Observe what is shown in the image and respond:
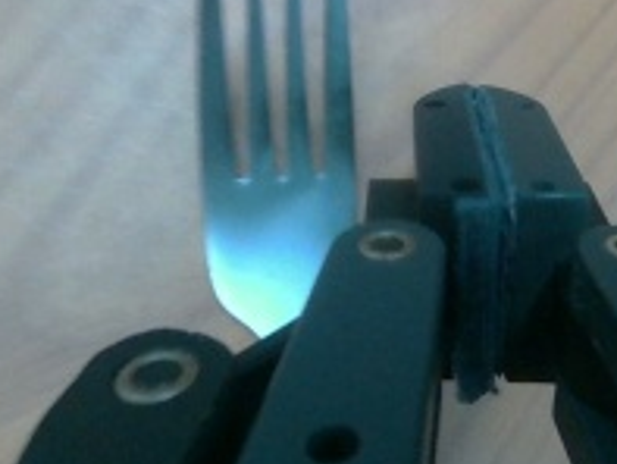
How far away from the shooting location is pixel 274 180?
0.11 meters

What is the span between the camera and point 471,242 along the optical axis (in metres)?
0.08

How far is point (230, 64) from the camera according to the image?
4.45 inches

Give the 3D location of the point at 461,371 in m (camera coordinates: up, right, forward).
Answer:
(-0.018, 0.020, 0.087)

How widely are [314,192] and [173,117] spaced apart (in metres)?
0.03

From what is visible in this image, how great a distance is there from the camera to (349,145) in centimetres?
11.3

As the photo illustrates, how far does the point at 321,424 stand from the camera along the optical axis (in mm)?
56

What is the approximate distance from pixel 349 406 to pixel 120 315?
6.1 cm

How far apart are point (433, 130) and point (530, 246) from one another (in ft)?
0.07

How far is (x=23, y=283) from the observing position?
0.11m

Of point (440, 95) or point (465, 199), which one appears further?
point (440, 95)

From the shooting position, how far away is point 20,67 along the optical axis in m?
0.11

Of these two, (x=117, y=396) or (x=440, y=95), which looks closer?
(x=117, y=396)

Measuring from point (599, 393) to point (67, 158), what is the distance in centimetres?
8.4

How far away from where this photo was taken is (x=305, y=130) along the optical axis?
0.11 metres

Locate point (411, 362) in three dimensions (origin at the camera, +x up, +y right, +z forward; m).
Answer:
(-0.012, 0.009, 0.061)

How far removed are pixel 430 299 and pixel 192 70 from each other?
2.47 inches

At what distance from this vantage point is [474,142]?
87 mm

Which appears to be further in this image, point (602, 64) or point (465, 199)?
point (602, 64)

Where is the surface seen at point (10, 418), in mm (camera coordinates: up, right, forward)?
(-27, -42, 108)
